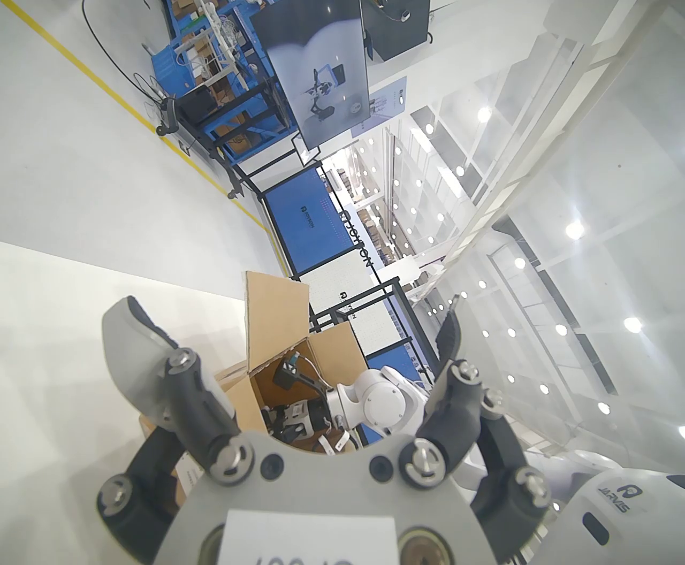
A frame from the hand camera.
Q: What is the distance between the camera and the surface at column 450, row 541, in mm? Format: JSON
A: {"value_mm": 47}
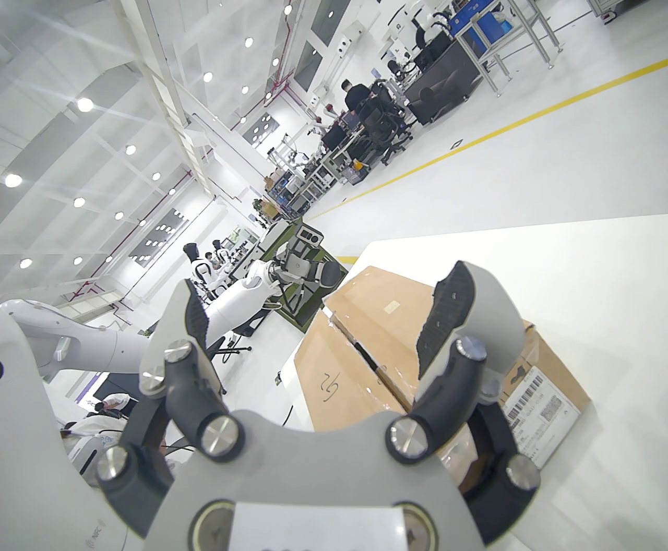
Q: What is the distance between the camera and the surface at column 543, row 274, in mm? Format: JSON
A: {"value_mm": 369}
